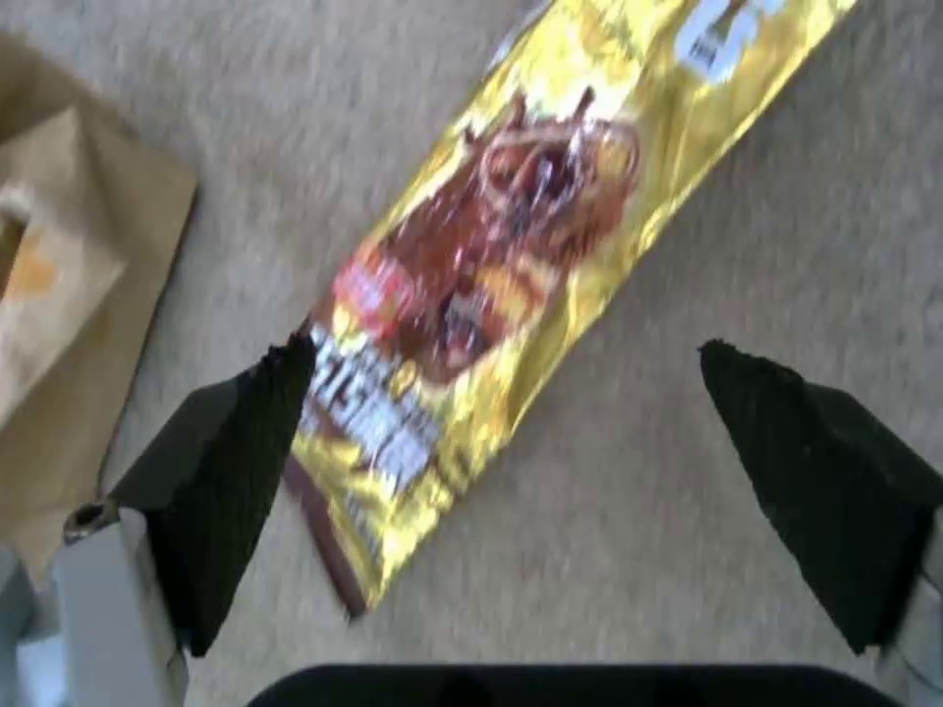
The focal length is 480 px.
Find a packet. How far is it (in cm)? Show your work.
Position in the image: (491, 286)
Edge pixels: (422, 165), (605, 310)
Span in the image = √((605 - 422)² + (310 - 165)²) = 233 px
Real span ≈ 7.5 cm
Distance = focal length · real span / span in the image = 480 · 7.5 / 233 = 15.5 cm
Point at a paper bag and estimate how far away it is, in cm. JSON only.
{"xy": [70, 296], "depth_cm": 16.2}
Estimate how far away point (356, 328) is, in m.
0.177
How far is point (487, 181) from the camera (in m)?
0.162
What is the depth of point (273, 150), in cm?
19.4
